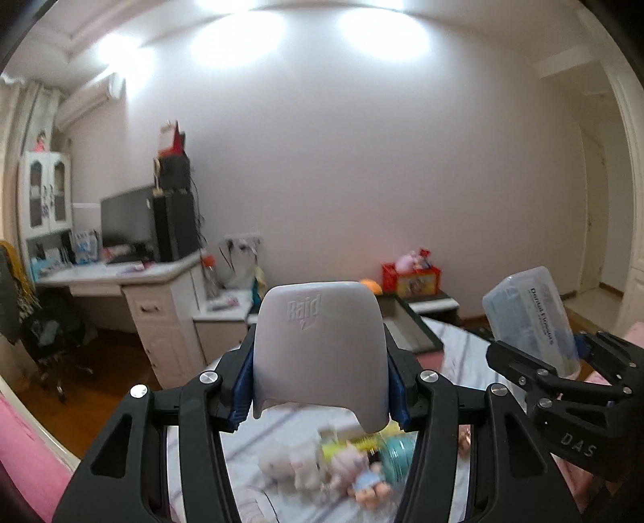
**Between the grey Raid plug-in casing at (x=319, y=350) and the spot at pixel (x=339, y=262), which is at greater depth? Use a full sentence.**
Depth comparison of the grey Raid plug-in casing at (x=319, y=350) and the spot at pixel (x=339, y=262): the farther is the spot at pixel (x=339, y=262).

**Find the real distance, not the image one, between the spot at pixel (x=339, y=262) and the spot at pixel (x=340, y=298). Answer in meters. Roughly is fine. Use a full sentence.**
As the crow flies, the spot at pixel (x=339, y=262) to the spot at pixel (x=340, y=298) is 1.44 m.

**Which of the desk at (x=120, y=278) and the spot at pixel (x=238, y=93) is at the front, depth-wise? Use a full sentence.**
Between the spot at pixel (x=238, y=93) and the desk at (x=120, y=278), the nearer to the camera turns out to be the desk at (x=120, y=278).

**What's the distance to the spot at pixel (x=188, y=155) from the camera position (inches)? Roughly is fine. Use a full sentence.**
Seen from the camera, the spot at pixel (x=188, y=155) lies at a depth of 52 in.

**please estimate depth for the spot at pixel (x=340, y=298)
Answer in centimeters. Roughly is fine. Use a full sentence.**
Relative to the camera, the spot at pixel (x=340, y=298) sits at a depth of 9 cm.

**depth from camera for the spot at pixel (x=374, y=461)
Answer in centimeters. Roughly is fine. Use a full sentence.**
The spot at pixel (x=374, y=461) sits 18 cm from the camera.

